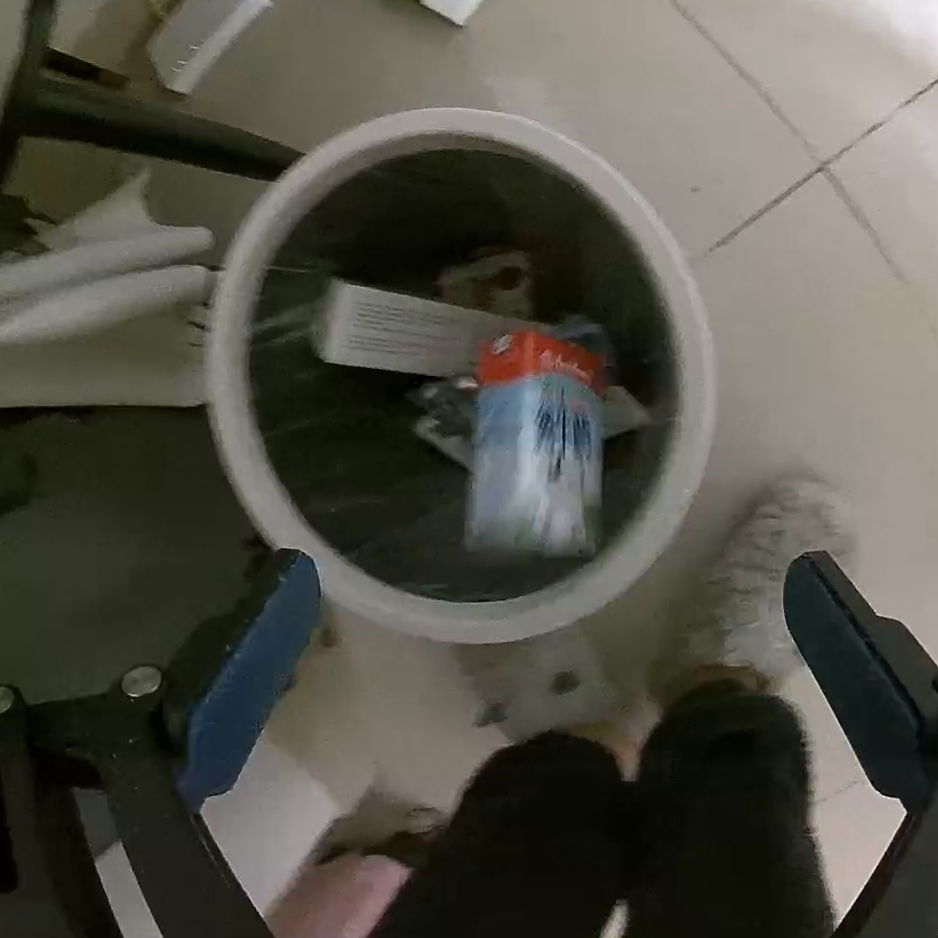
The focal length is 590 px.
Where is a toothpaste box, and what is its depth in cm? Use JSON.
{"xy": [535, 476], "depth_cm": 25.2}
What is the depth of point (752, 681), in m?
0.43
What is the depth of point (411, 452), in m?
0.38
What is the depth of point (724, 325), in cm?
48.1
